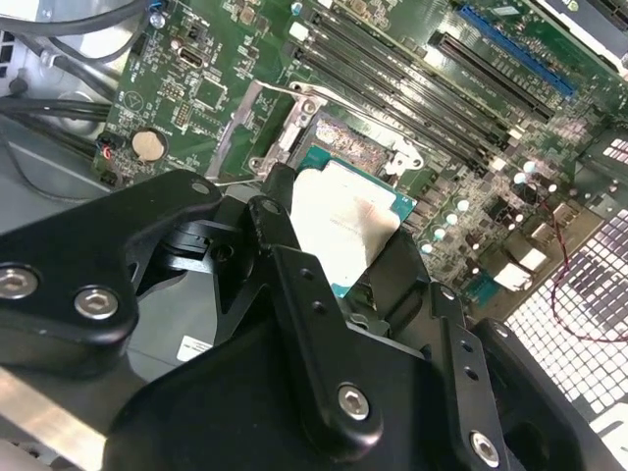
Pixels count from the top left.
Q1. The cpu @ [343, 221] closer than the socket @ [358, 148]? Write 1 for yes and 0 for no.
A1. 1

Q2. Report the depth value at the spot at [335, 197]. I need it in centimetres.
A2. That's 13.9 cm.

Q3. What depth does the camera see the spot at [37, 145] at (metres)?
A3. Close to 0.260 m.

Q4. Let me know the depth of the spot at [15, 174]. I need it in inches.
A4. It's 9.0 in away.

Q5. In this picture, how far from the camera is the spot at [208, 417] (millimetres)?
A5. It's 57 mm away.

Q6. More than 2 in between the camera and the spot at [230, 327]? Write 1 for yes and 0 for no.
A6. 1

